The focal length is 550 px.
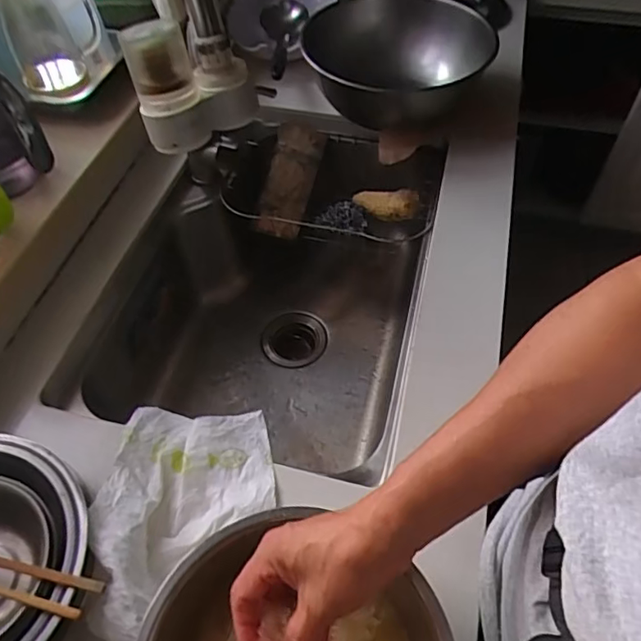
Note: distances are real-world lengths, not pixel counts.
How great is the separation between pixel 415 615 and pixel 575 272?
1.390m

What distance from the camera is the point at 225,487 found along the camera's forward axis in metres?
0.539

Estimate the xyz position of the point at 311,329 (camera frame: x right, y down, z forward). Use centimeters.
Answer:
(-1.6, 1.5, 93.7)

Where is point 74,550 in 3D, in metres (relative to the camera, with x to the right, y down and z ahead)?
(-0.204, 0.190, 0.456)

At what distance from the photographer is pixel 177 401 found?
80.0cm

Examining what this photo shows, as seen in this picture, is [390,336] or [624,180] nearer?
[390,336]

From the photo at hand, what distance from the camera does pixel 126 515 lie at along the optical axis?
490 millimetres

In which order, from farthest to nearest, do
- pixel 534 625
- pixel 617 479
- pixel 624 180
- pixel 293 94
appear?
pixel 624 180, pixel 293 94, pixel 534 625, pixel 617 479

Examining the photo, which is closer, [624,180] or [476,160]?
[476,160]

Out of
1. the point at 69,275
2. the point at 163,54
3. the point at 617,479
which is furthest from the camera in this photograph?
the point at 69,275

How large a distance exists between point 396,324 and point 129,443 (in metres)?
0.493

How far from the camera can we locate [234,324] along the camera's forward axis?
3.048ft

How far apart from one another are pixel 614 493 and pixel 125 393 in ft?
1.957

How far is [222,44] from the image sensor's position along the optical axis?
528mm

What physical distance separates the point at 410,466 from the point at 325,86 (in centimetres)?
63.7

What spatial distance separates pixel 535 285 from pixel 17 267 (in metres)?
1.352

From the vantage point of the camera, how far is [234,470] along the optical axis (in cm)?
55.0

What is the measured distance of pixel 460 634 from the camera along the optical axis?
46.7 cm

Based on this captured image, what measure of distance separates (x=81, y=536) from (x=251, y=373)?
430mm

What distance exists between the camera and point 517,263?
160.9 cm

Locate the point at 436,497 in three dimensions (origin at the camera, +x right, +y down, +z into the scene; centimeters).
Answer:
(7.4, 11.3, 35.2)

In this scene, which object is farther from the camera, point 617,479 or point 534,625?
point 534,625

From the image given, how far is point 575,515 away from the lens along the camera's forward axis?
0.998ft
